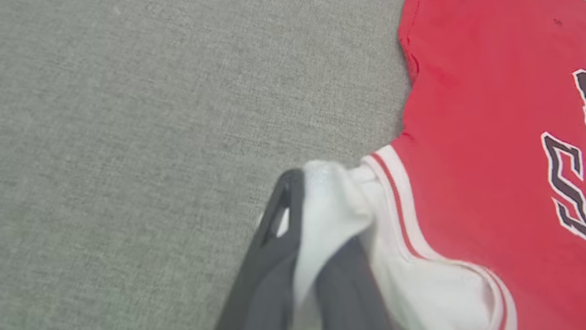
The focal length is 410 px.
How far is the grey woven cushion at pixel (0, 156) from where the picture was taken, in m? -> Approx. 0.179 meters.
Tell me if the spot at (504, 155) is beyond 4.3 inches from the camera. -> Yes.
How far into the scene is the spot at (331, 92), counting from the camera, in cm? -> Approx. 22.8 centimeters.
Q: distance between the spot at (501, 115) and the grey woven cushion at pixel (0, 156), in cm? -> Approx. 26.0 centimeters.
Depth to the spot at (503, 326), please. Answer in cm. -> Approx. 16.3 centimeters.
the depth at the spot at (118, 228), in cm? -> Approx. 17.3 centimeters.
